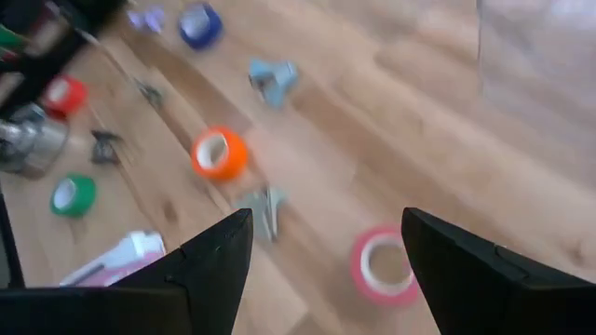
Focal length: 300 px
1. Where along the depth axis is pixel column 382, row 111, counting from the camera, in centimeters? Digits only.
30.3
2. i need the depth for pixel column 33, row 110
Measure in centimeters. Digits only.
51.5
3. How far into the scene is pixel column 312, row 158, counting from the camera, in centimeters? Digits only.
31.8
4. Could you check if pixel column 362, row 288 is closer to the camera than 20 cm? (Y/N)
N
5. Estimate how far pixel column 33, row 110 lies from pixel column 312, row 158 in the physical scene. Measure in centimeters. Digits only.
52.5
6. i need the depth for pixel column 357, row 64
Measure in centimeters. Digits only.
33.0
